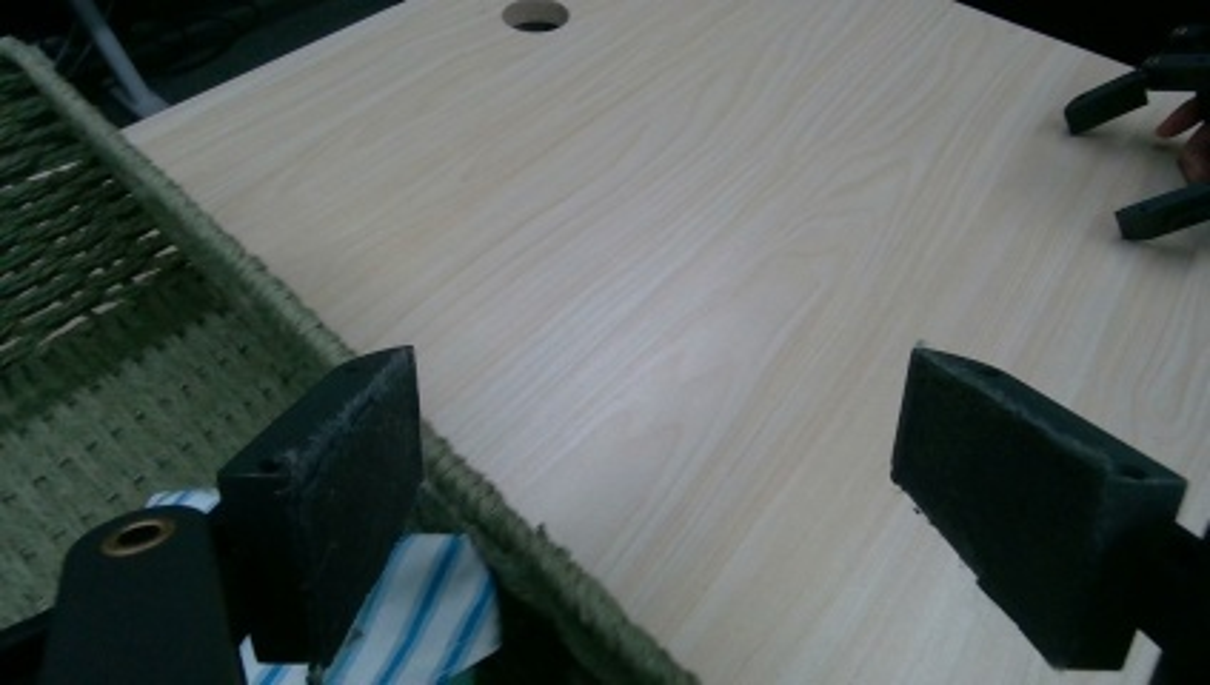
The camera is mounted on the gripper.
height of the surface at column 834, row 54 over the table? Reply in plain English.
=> Relative to the table, the height of the surface at column 834, row 54 is 0 mm.
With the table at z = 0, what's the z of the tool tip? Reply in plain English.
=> The tool tip's height over the table is 141 mm.
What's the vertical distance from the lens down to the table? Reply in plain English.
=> The lens's height over the table is 236 mm.
